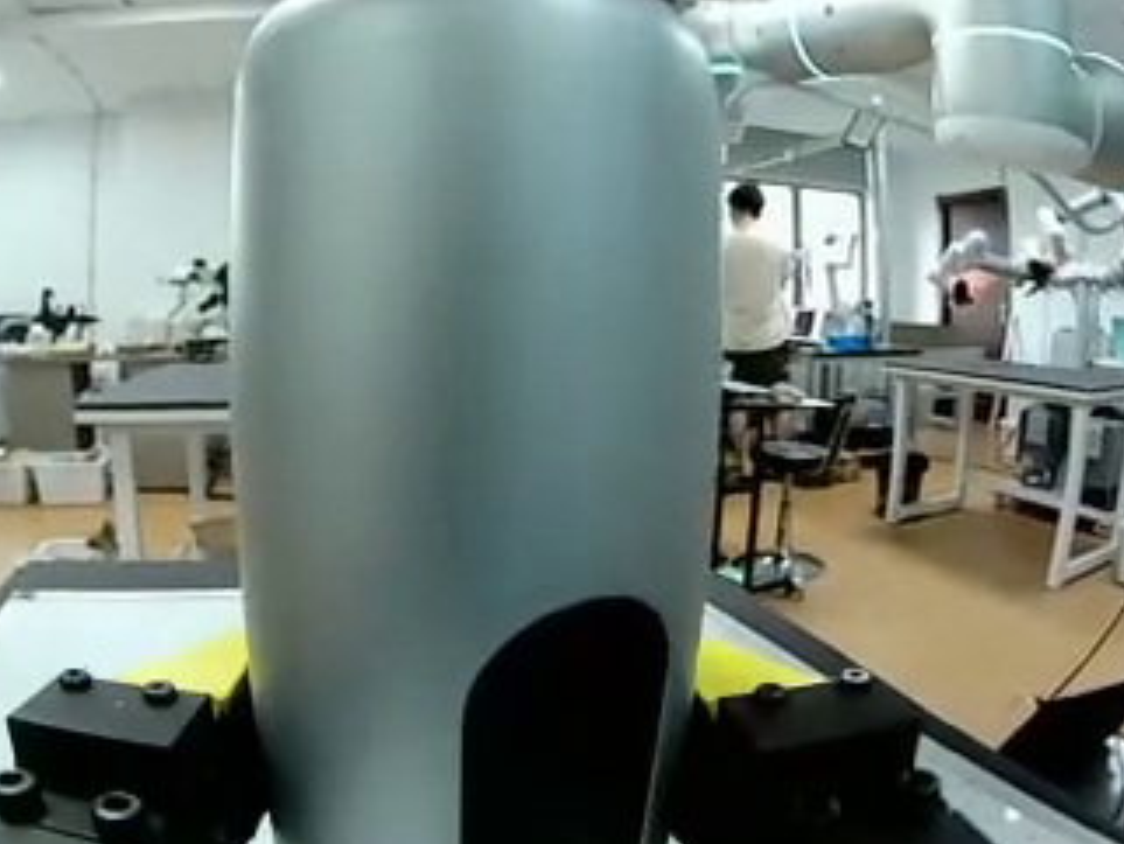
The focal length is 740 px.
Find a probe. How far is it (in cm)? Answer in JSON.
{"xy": [477, 425], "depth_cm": 6.8}
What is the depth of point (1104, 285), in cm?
257.1
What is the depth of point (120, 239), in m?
4.79
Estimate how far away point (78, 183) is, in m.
4.72
